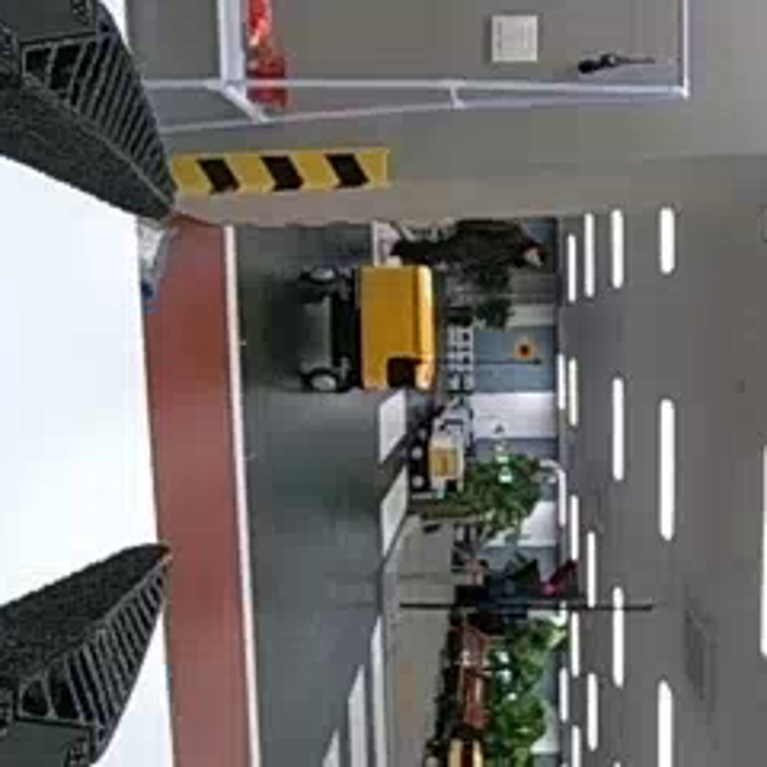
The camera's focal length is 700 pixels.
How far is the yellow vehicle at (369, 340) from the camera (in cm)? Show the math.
True size ~ 71.0 cm
Edge pixels: (369, 266), (369, 388)
Apparent size = 388 - 266 = 122 px
Depth = focal length * true size / apparent size = 700 * 71.0 / 122 = 407.4 cm
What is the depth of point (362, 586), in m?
5.77
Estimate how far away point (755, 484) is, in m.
4.21
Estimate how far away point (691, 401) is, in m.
5.57
